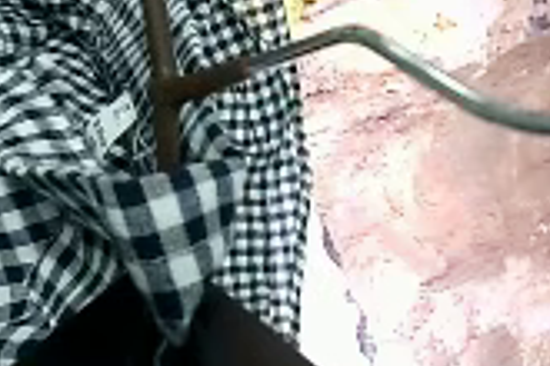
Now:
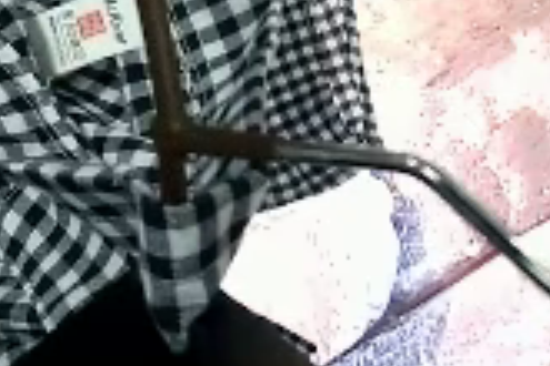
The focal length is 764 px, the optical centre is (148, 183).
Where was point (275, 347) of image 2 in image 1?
on the gripper
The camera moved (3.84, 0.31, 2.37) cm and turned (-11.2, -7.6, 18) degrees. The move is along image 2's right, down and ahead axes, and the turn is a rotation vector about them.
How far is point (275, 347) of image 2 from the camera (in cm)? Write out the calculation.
Same point in image 1: it moves with the camera, so can't triangulate
Estimated depth ~ 12.7 cm
